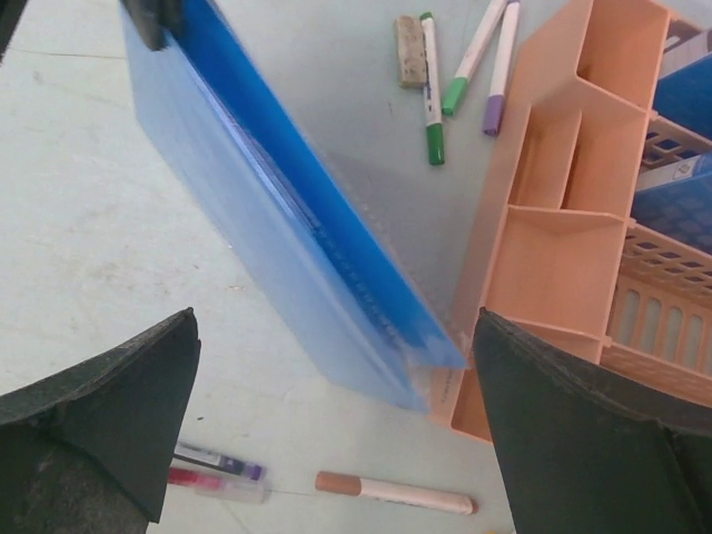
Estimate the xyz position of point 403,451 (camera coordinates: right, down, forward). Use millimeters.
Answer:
(34, 135, 352)

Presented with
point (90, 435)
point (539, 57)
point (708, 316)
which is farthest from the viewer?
point (708, 316)

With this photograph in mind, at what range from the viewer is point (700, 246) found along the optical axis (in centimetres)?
36.9

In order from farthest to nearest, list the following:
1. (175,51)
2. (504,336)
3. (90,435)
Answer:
(175,51) → (504,336) → (90,435)

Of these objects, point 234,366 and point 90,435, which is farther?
point 234,366

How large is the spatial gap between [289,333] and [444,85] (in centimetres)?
23.3

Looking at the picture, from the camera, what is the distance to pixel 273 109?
7.69 inches

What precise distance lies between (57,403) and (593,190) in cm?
35.8

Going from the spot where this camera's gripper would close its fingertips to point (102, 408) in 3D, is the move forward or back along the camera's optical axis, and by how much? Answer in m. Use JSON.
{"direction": "back", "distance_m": 0.063}

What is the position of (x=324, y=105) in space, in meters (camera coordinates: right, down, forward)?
(-0.024, -0.122, 0.361)

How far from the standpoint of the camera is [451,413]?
12.67 inches

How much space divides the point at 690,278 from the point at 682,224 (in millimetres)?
52

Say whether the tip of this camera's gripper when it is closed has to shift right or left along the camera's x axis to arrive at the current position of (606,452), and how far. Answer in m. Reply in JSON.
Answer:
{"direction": "right", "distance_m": 0.047}

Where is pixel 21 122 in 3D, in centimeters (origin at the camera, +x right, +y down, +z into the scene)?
(-21.9, -9.4, 30.3)

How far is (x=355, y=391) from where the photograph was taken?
1.119ft

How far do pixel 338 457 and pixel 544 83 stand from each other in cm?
30.5

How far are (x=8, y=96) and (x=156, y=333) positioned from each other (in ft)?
0.936

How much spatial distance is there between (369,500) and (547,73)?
332mm

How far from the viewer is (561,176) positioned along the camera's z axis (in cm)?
34.1

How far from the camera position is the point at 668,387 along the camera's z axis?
1.165 ft

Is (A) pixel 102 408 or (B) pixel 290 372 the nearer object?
(A) pixel 102 408

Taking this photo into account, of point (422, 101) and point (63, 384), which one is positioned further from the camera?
point (422, 101)

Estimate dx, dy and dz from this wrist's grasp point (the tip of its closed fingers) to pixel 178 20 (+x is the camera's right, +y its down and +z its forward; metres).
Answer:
(-0.061, -0.110, 0.029)

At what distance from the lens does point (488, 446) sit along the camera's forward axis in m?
0.371

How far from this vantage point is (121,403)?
9.5cm

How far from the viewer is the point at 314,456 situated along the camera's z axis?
1.095 ft

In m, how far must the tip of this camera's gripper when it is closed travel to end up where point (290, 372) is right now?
0.199
